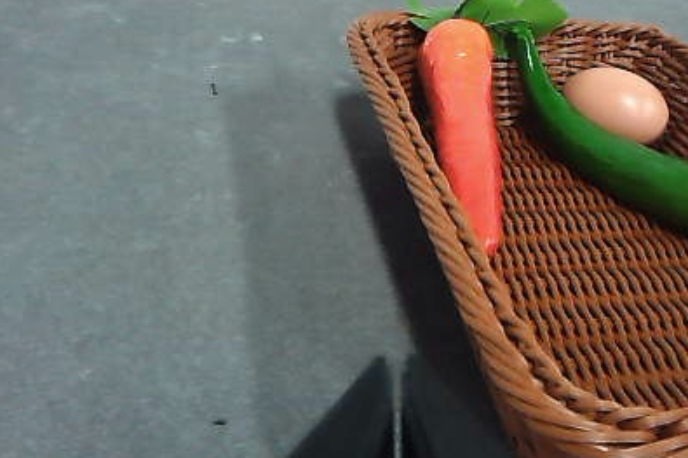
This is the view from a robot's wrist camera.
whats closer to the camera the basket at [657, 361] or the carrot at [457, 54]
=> basket
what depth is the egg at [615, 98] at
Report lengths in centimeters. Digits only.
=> 41.8
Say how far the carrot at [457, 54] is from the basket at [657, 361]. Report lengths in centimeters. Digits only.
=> 17.5
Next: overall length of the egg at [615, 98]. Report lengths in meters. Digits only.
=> 0.057
